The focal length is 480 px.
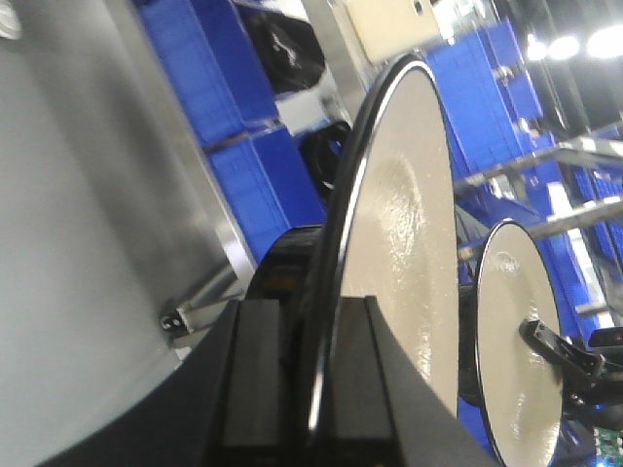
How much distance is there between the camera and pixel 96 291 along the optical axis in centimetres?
132.4

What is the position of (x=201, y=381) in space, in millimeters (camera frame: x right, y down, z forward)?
(-17, 29, 82)

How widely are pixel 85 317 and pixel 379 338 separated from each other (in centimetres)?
132.9

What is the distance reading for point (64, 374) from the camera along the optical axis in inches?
45.83

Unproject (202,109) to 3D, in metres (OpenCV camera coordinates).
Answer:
(-0.266, -0.277, 1.289)

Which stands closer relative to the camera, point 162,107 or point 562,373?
point 562,373

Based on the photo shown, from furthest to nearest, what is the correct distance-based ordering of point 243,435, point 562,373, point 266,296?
point 562,373 → point 266,296 → point 243,435

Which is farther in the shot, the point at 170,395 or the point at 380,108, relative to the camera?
the point at 380,108

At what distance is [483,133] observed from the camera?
1.572 meters

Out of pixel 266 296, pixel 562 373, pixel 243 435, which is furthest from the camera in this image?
pixel 562 373

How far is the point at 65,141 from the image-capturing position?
1404mm

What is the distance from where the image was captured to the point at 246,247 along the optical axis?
1.375 metres

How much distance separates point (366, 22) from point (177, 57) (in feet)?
2.179

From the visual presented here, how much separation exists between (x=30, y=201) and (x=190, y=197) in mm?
651

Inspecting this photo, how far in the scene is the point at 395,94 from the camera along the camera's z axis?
0.168 m

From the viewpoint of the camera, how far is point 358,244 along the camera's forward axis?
0.566ft

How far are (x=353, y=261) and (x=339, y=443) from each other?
0.101m

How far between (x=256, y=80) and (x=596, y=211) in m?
0.987

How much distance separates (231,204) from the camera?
135.8 cm

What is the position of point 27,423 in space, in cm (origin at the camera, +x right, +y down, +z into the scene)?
(-59.9, 46.2, 105.0)

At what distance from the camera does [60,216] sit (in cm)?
130.3

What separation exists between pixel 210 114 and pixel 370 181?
117.3 centimetres

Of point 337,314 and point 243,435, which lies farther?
point 337,314
